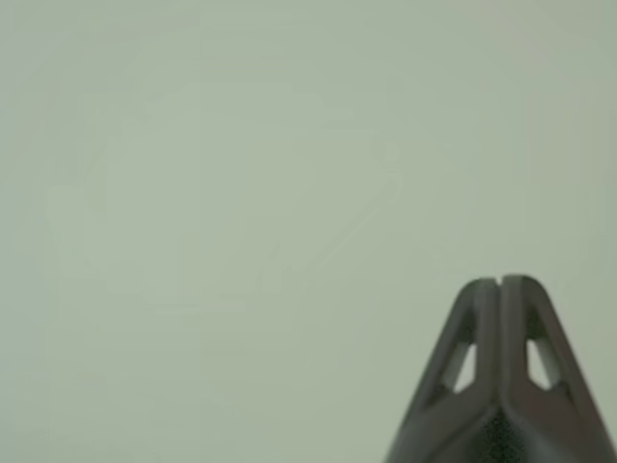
Estimate the real-world distance between the surface at (314, 102) and the surface at (285, 453). (Unit: centimeters) Number only.
Answer: 40.4
The surface at (50, 301) further away than the surface at (22, 31)? (yes/no)
Answer: yes
Checking: how far is the surface at (282, 398) from my camera right now? (Unit: centimeters) Number only.
Answer: 78.1
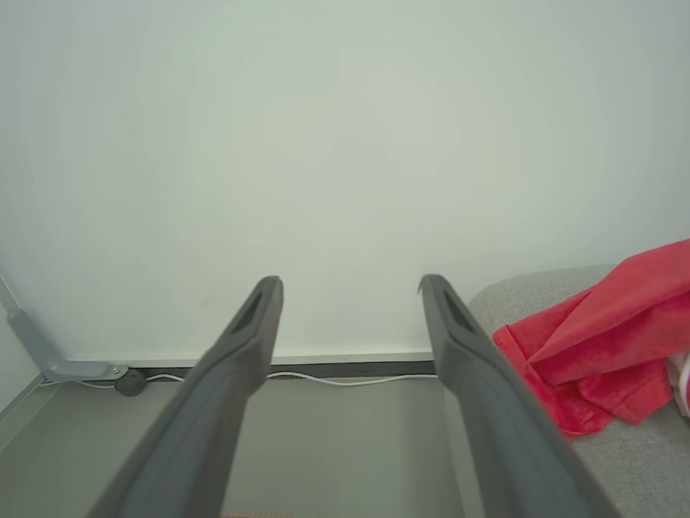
Estimate the real-world distance between the surface at (509, 234) and the surface at (85, 55). (Unit: centimeters) Number only.
Answer: 67.2
Checking: how far is the surface at (3, 324) from my camera right now? (Unit: centimeters) Number only.
Answer: 65.7
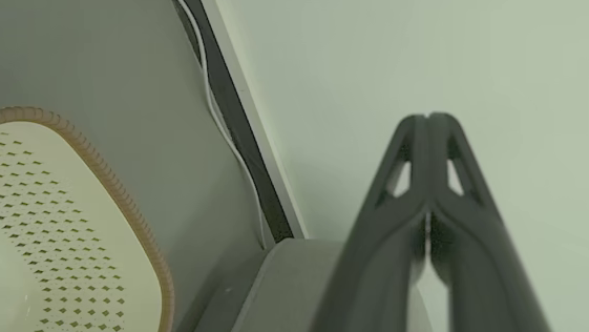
Estimate the real-world distance between the surface at (41, 59) and the surface at (120, 304). (Unit: centimeters) Number only.
Answer: 25.5
Checking: how far is the surface at (41, 59) from my camera right now? (Unit: centimeters) Number only.
Answer: 56.4
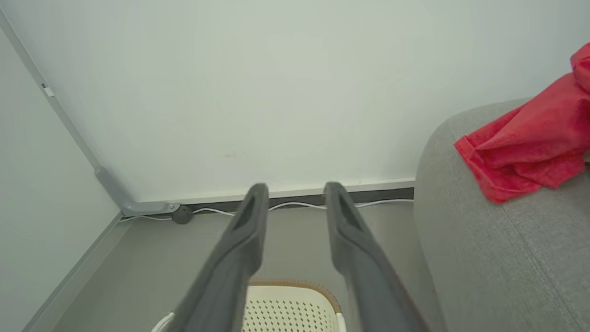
Estimate the real-world distance between the surface at (93, 87) and the surface at (219, 74). (Unit: centimeters) Number only.
Answer: 32.8
Checking: how far is the surface at (301, 265) from my camera right now? (Unit: centimeters) Number only.
Answer: 63.3
